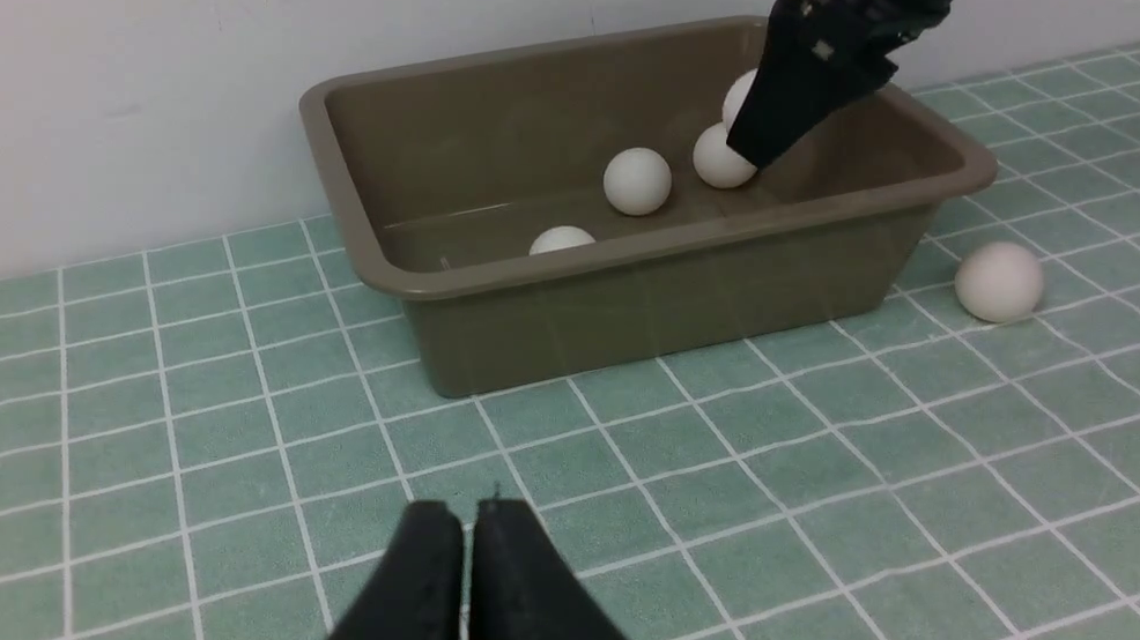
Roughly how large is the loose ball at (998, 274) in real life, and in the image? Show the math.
True span ≈ 4.1 cm
Edge pixels: (998, 242), (998, 324)
Span in the image = 324 − 242 = 82 px
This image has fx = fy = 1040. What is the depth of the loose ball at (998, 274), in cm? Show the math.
Distance from the camera = focal length × true span ÷ span in the image = 1040 × 4.1 ÷ 82 = 52.0 cm
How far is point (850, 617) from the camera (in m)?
0.389
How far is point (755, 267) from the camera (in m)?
0.479
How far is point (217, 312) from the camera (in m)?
0.572
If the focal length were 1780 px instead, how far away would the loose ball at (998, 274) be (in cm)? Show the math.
Distance from the camera = focal length × true span ÷ span in the image = 1780 × 4.1 ÷ 82 = 89.0 cm
